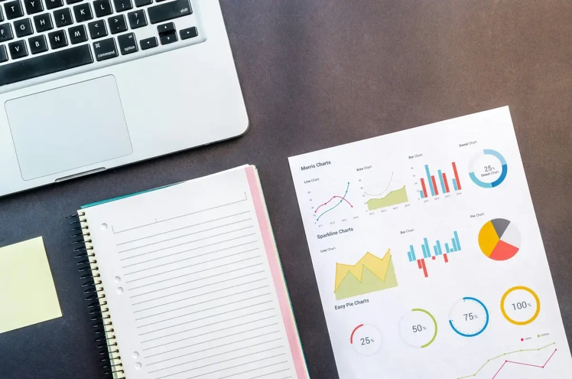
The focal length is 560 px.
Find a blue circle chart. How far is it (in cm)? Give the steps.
Pixel: (497, 179)
Endpoints: (473, 181), (503, 156)
Size in the image = sqrt((503 - 473)**2 + (181 - 156)**2) = 39 px
Physical size ~ 3.6 cm
Distance = focal length * physical size / size in the image = 560 * 3.6 / 39 = 51.7 cm
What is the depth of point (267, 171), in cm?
52.2
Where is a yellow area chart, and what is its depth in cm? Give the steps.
Pixel: (365, 276)
Endpoints: (334, 285), (394, 267)
Size in the image = sqrt((394 - 334)**2 + (285 - 267)**2) = 63 px
Physical size ~ 5.7 cm
Distance = focal length * physical size / size in the image = 560 * 5.7 / 63 = 50.7 cm
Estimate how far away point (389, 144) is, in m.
0.522
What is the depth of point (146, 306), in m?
0.507
